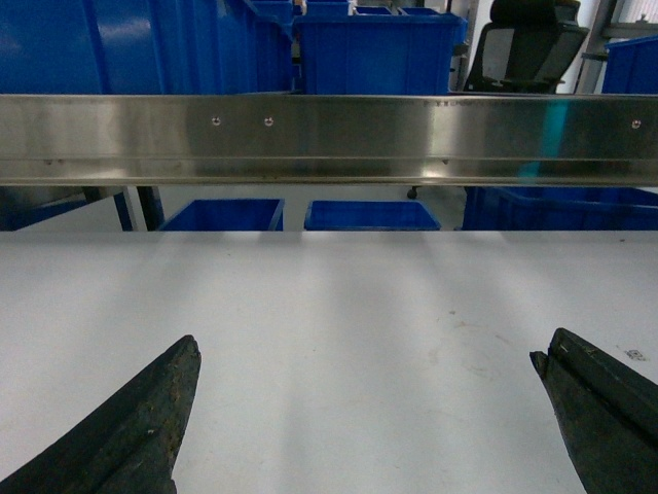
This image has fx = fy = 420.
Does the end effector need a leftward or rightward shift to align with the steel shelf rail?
left
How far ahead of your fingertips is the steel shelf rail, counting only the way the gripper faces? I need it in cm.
38.4
